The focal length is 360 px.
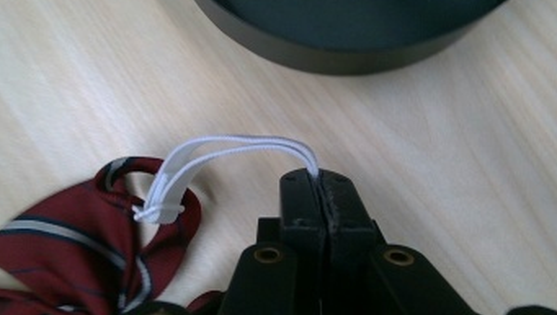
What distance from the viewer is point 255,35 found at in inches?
4.87

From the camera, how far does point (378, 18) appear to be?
0.143 meters

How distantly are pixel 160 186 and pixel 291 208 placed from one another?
1.86 inches

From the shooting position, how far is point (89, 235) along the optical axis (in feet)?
0.446

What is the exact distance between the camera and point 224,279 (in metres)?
0.140

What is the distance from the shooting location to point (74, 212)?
0.449 feet

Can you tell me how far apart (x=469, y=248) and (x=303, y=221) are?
0.094m

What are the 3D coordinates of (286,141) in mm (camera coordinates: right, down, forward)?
(3, -5, 113)

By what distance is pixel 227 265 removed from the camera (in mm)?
140

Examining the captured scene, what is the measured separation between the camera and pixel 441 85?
14.4 cm

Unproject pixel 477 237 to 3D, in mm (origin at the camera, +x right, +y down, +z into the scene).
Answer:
(78, 32, 138)

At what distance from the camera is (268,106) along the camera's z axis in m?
0.144

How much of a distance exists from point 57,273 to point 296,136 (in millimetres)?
105

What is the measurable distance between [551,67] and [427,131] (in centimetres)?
5.6

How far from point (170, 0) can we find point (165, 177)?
81 mm

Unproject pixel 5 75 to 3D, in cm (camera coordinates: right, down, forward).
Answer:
(-11.4, -3.4, 14.8)

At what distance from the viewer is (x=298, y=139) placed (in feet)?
0.468

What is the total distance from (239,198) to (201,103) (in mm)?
41
